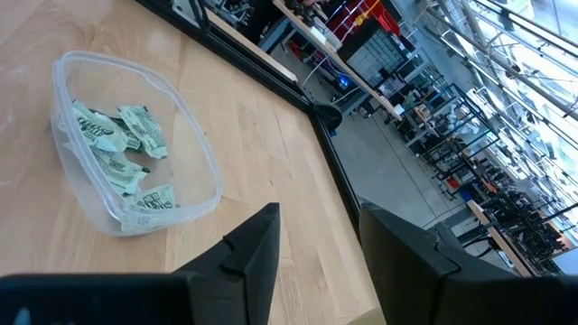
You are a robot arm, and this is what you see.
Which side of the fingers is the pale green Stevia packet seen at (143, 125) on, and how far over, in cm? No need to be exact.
15 left
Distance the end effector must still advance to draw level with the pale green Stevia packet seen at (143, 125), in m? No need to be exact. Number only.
0.17
